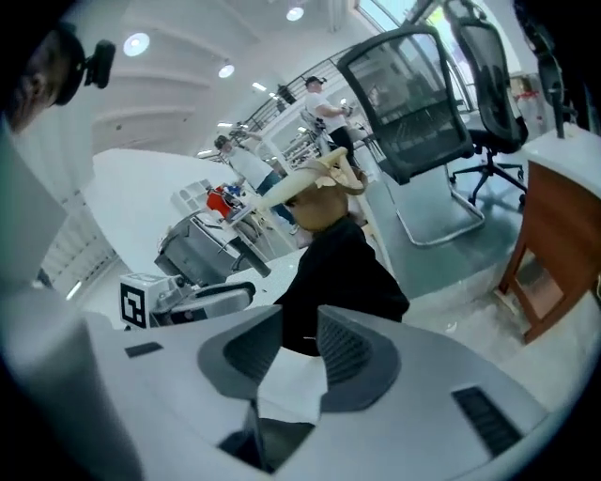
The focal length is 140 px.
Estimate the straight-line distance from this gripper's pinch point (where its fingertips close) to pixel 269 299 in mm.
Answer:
376

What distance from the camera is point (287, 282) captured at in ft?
1.401

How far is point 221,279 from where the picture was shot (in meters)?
1.490

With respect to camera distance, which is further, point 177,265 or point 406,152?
point 177,265

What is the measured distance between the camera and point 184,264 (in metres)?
1.369

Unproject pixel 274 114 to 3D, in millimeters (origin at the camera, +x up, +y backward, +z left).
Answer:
(4750, -4337, 976)

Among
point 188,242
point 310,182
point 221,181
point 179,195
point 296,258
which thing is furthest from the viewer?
point 221,181

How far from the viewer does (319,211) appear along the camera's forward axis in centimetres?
56.4

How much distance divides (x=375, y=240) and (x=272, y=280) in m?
0.425

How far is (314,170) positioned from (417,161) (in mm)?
521

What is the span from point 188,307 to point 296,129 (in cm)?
615.9

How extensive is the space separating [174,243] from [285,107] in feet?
18.791

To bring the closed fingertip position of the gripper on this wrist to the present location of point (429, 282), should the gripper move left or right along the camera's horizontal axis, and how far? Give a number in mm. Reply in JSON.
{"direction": "right", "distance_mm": 629}

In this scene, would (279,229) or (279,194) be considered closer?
(279,194)

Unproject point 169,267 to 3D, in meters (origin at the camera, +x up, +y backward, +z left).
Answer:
(-0.369, -1.400, 1.663)

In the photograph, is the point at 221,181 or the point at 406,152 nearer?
the point at 406,152

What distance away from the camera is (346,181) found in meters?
0.369

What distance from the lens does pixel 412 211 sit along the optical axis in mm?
899

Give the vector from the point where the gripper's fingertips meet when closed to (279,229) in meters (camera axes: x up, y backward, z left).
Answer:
(0.089, -0.483, 0.081)

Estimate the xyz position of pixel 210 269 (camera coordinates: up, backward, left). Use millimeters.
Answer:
(-349, -1426, 1010)

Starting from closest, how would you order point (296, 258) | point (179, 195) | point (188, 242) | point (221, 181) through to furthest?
1. point (296, 258)
2. point (188, 242)
3. point (179, 195)
4. point (221, 181)

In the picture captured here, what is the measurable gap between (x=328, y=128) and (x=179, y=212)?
3092 millimetres

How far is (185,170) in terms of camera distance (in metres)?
2.690

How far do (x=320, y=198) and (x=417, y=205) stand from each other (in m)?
0.933

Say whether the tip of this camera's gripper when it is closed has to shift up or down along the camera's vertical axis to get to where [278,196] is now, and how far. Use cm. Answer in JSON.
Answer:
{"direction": "up", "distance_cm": 18.4}

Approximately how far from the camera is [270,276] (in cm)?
49.7

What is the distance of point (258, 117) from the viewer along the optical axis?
4454mm
